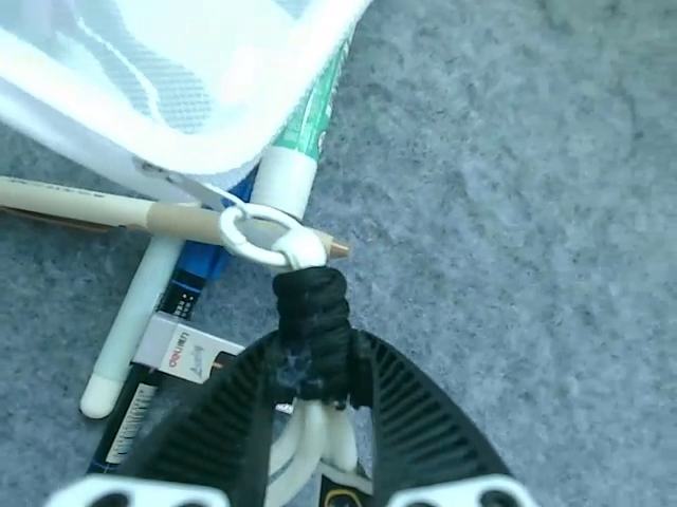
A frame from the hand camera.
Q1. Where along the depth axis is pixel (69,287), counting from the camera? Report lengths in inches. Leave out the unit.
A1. 6.8

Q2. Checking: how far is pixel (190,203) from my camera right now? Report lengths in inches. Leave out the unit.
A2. 6.5

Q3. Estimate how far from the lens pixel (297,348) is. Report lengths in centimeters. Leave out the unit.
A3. 11.4

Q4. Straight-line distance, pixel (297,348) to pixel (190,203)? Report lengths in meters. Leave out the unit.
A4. 0.077

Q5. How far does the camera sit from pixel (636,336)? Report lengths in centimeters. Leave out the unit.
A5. 18.3

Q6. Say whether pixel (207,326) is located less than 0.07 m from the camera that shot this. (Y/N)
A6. N

